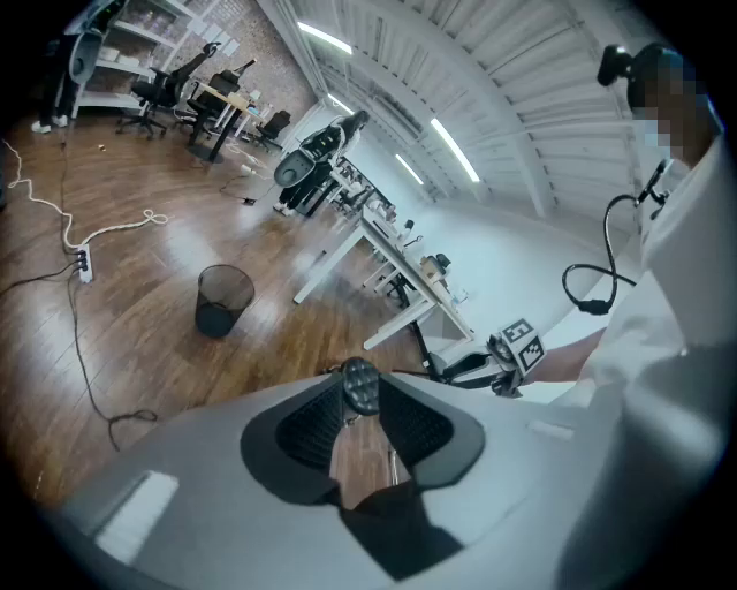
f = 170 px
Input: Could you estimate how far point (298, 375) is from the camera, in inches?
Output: 33.8
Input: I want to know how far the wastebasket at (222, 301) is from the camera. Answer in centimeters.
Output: 70.9
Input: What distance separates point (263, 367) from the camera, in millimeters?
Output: 725
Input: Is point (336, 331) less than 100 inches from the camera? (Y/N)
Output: Y
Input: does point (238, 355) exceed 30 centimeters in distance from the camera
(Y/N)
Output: Y
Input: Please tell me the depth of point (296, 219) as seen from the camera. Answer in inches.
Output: 75.4
